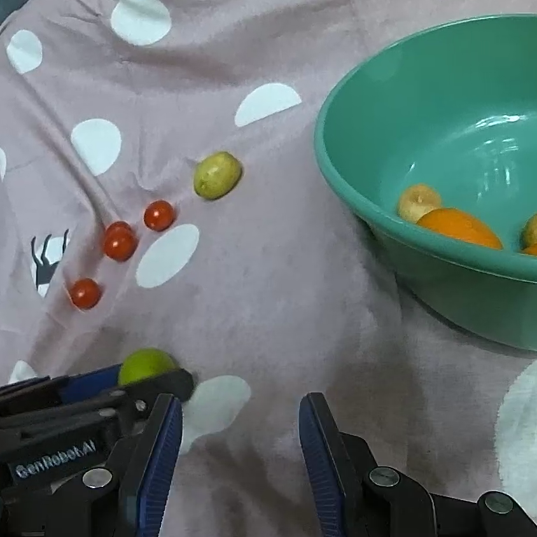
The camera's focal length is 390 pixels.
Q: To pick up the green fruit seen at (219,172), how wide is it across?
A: Approx. 4.7 cm.
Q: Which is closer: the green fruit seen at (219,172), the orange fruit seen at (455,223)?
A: The orange fruit.
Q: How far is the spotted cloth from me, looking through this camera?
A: Approx. 32.8 cm.
